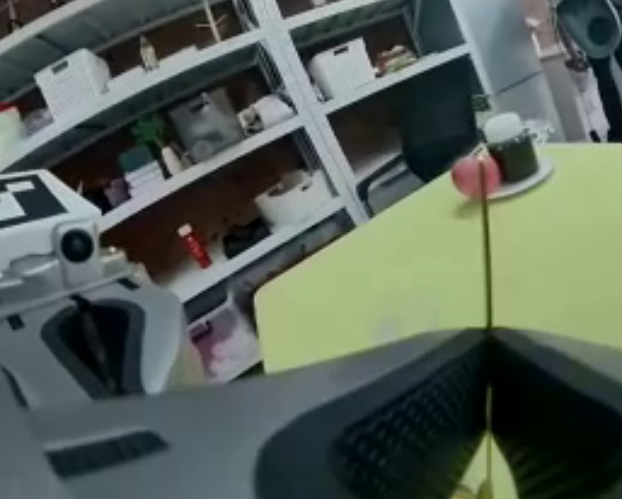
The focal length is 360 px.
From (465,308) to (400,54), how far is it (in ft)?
5.564

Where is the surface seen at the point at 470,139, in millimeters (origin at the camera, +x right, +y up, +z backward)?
(627, 440, -1348)

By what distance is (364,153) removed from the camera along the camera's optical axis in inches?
89.62

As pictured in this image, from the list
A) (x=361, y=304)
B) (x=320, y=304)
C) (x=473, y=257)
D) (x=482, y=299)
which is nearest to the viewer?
(x=482, y=299)

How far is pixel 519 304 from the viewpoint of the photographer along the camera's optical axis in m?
0.313

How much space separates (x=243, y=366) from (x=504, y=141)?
1.644m

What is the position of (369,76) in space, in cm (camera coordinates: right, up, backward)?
(22.9, 81.3, -163.1)

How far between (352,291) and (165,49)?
2.048m

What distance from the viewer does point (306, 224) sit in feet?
5.731

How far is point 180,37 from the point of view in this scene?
6.495 ft

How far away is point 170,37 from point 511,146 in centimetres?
211.8

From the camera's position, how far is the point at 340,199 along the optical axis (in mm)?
1737

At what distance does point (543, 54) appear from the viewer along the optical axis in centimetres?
214.8

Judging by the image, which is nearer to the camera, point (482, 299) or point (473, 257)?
point (482, 299)

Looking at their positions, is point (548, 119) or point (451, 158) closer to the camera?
point (451, 158)

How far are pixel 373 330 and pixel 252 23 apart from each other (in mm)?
1946

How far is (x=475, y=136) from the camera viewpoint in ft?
4.356

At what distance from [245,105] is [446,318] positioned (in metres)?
2.078

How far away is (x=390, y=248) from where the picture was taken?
0.580 m

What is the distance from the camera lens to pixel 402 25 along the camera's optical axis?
2.146 metres

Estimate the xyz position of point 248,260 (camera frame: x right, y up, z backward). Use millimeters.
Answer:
(-277, -50, -1770)

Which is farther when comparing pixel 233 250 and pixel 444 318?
pixel 233 250

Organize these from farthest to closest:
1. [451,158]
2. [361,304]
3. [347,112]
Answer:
[347,112] > [451,158] > [361,304]
